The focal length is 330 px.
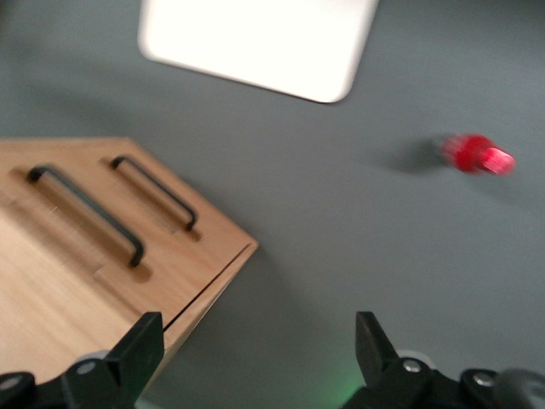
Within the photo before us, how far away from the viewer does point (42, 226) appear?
13.00 inches

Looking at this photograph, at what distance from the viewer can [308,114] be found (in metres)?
0.566

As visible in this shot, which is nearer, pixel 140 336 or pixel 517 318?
pixel 140 336

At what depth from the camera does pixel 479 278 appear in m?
0.561

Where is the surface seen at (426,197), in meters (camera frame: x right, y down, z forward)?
(0.253, -0.013, 0.551)

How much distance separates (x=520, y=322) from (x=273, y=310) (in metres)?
0.439

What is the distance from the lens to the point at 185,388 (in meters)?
0.760

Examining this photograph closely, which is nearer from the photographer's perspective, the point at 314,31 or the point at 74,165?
the point at 74,165

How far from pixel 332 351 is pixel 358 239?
240mm

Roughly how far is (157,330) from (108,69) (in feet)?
2.121

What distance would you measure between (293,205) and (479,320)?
0.389 meters

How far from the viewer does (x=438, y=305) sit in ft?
1.928

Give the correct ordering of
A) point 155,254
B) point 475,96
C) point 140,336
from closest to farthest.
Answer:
point 140,336, point 155,254, point 475,96

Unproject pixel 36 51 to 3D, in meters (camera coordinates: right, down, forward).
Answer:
(-0.483, -0.309, 0.654)

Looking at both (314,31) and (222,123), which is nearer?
(314,31)

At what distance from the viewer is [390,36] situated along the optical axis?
51.1cm

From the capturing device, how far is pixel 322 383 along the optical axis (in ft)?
2.214

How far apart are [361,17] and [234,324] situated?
0.618m

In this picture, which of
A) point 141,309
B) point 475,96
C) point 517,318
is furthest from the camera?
point 517,318

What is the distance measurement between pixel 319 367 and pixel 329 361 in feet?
0.088

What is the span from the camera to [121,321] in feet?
0.986

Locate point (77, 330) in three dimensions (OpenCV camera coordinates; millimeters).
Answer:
(-187, 118, 305)

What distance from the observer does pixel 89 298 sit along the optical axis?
30.4 centimetres
